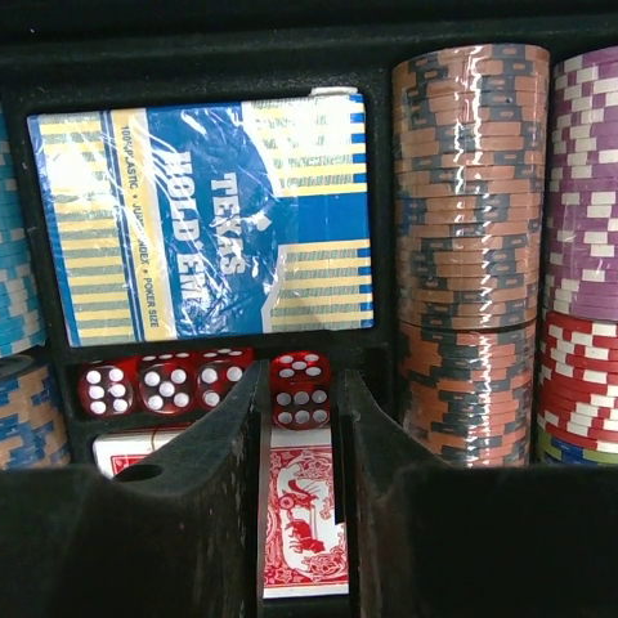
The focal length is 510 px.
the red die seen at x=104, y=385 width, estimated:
1.7 centimetres
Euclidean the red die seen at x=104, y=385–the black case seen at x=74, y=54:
9.1 centimetres
